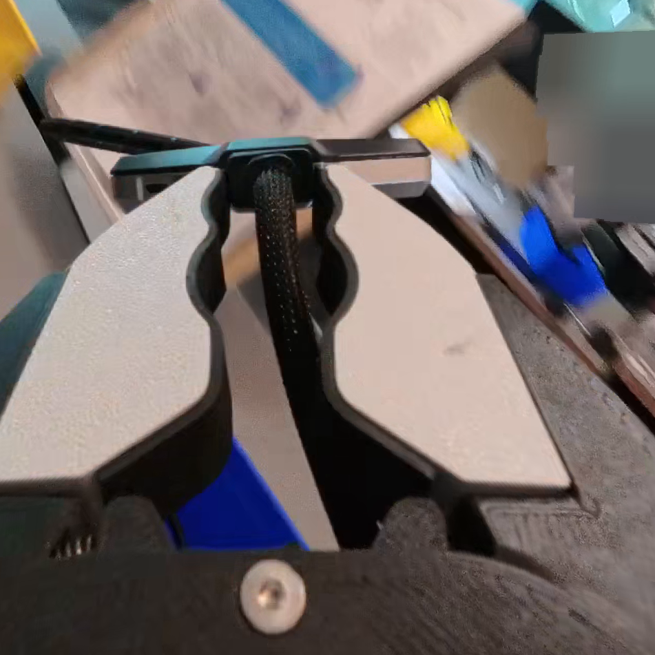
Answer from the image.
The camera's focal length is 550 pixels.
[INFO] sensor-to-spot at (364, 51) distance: 20.6 inches
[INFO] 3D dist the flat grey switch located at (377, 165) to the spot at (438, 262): 2.5 inches
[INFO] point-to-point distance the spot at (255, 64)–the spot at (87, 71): 8.0 inches
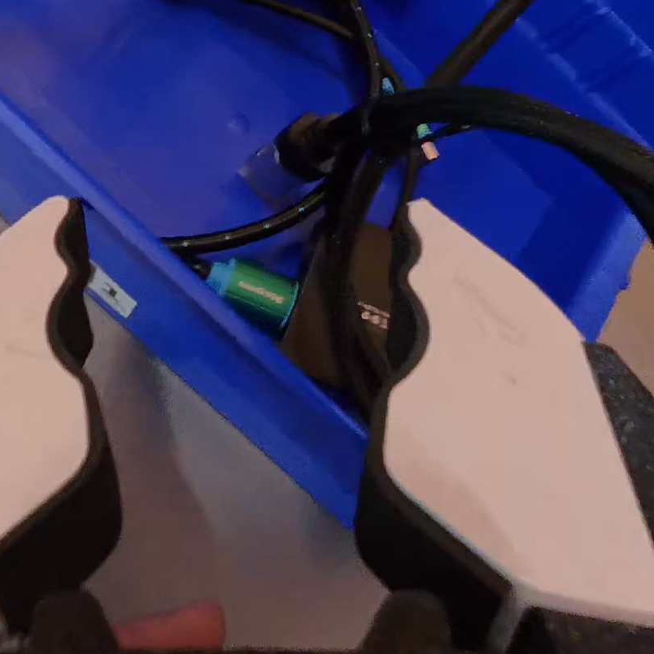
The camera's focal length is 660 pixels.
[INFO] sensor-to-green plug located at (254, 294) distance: 8.5 inches
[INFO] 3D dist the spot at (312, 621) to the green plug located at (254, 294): 4.4 inches
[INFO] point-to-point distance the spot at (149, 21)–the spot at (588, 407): 9.1 inches
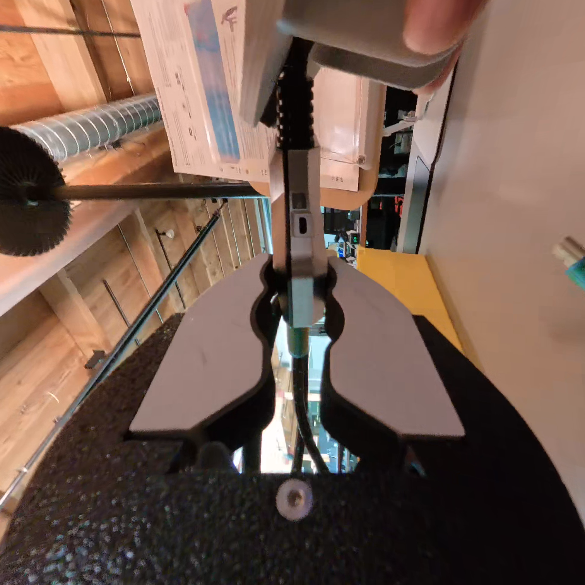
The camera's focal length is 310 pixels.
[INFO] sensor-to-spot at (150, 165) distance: 132.4 inches
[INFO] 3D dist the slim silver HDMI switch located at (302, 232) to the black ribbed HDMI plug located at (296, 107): 1.7 inches
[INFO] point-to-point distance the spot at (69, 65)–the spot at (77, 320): 89.5 inches
